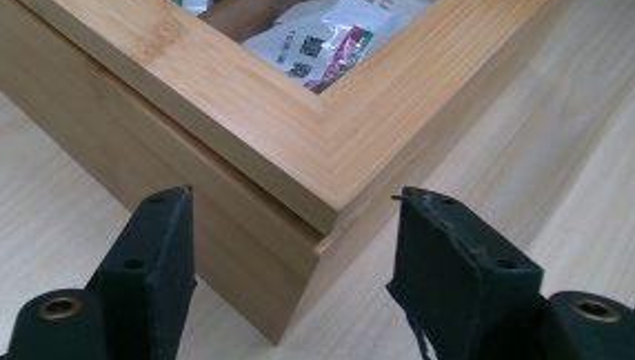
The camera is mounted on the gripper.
Let me check the distance from the surface at <429, 203> to the surface at <438, 290>. Give it in centimetres. Reply in plain English.
=> From the surface at <429, 203> to the surface at <438, 290> it is 1.7 centimeters.
Can you tell how far the surface at <69, 174> is from the camera? Give it in centimetres. Reply in plain English.
=> In camera coordinates, the surface at <69, 174> has a depth of 19.6 centimeters.
which one is more distant the surface at <316, 214> or the surface at <438, 290>
Reply in plain English.
=> Of the surface at <316, 214> and the surface at <438, 290>, the one sitting further away is the surface at <316, 214>.
At what distance from the camera does the surface at <429, 203> appear? Give it in centimetres. Reply in plain English.
=> The camera is separated from the surface at <429, 203> by 9.6 centimeters.
which of the surface at <271, 290> and the surface at <167, 92> does the camera see from farther away
Reply in plain English.
=> Of the surface at <271, 290> and the surface at <167, 92>, the camera is farther from the surface at <271, 290>.
camera to the surface at <21, 272> distance pls
Give it in centimetres. Reply in plain English.
=> In camera coordinates, the surface at <21, 272> has a depth of 16.7 centimeters.
How far is the surface at <167, 92> from the surface at <69, 174>? Give it in centimetres. Reply in plain English.
=> The direct distance between the surface at <167, 92> and the surface at <69, 174> works out to 10.8 centimeters.
